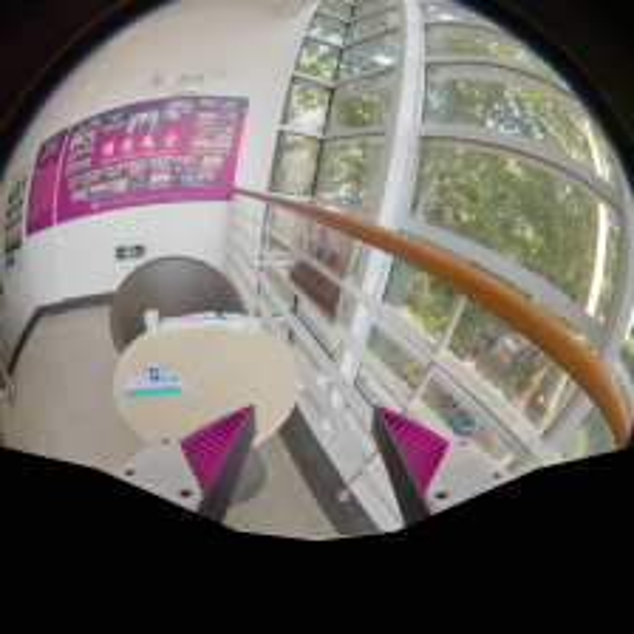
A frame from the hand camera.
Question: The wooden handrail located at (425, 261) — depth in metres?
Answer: 0.46 m

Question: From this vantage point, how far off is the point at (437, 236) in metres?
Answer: 1.42 m

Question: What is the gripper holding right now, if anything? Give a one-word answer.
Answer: Nothing

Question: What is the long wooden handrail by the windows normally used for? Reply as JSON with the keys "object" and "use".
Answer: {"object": "wooden handrail", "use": "holding on to for support and safety"}

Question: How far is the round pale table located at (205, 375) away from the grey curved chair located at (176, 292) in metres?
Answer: 0.89 m

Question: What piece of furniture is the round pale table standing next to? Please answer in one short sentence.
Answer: The round pale table is next to a grey curved chair.

